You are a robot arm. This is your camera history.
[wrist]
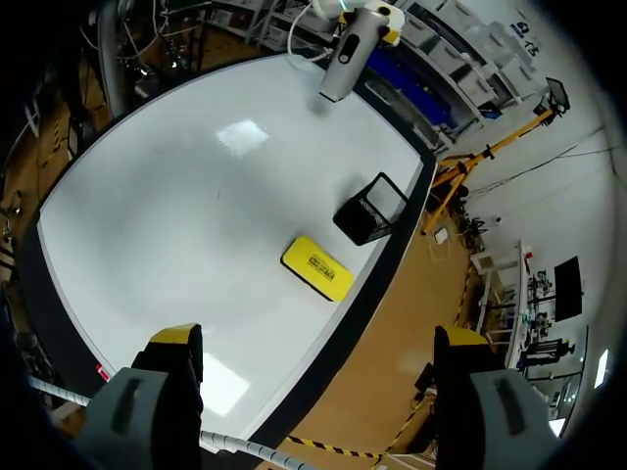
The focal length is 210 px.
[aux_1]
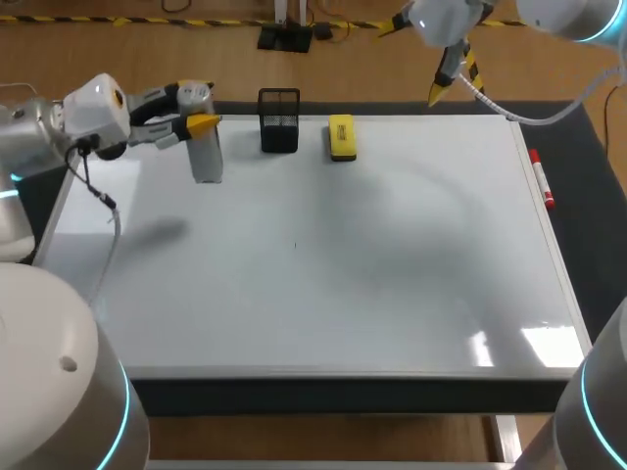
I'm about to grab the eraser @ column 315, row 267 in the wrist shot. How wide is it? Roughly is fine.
2in
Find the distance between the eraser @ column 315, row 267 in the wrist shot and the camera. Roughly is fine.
12in
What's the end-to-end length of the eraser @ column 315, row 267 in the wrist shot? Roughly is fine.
4in
